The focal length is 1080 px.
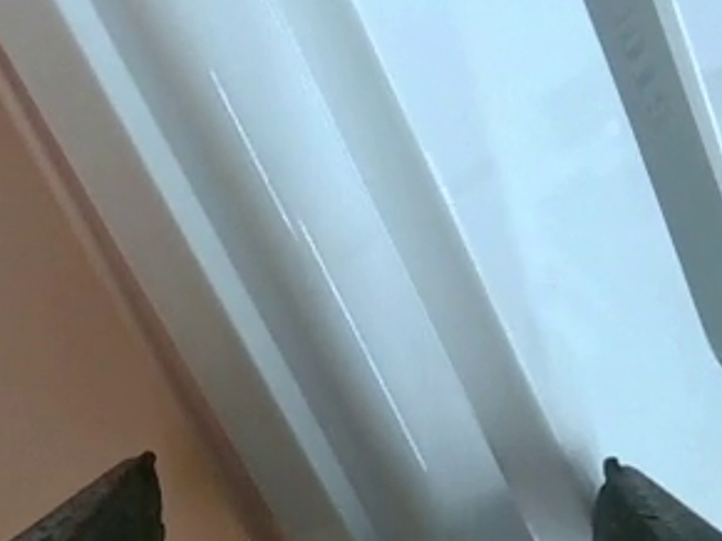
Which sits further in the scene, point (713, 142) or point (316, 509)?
point (713, 142)

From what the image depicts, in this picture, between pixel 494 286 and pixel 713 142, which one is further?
pixel 713 142

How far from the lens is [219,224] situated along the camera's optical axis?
4.35 inches

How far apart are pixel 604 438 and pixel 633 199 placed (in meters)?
0.043

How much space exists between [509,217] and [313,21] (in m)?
0.040

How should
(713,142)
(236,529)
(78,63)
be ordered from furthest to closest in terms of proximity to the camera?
(713,142)
(236,529)
(78,63)

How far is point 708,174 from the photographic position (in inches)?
8.00

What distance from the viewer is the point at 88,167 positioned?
0.353 feet

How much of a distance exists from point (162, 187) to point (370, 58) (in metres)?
0.033

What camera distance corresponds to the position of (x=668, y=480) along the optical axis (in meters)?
0.170

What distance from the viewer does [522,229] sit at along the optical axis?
14.5cm

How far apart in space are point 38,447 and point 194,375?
0.063 meters

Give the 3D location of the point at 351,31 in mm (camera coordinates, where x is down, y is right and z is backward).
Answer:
(-27, -1, -124)

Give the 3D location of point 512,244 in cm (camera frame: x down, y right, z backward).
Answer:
(-0.3, 2.0, -14.3)

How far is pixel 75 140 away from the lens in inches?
4.21

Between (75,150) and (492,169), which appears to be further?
(492,169)

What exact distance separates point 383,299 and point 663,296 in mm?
78

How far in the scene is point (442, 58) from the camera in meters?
0.138

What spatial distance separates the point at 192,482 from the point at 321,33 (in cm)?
5.8

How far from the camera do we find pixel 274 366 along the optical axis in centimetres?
11.3

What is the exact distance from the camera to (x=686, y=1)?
20.5 cm

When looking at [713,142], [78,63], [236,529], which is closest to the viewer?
[78,63]

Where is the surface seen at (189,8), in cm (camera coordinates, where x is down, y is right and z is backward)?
(-2.5, -1.6, -10.6)
